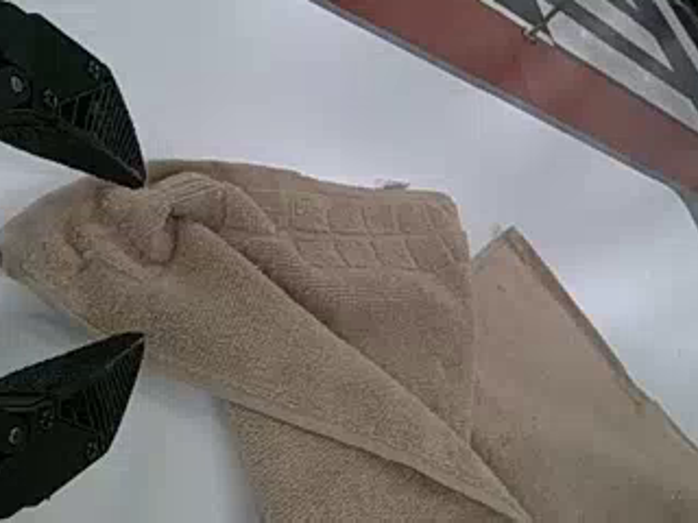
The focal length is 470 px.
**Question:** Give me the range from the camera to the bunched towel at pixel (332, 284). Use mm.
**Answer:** Approximately 273mm

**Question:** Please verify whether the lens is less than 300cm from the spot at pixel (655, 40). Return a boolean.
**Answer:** False

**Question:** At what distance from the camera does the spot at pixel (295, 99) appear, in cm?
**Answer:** Approximately 34.4cm

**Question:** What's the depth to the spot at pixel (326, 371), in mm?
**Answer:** Approximately 240mm

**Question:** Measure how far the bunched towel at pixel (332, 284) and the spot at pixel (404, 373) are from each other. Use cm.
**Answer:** Approximately 6.8cm

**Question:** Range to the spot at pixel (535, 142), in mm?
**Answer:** Approximately 518mm

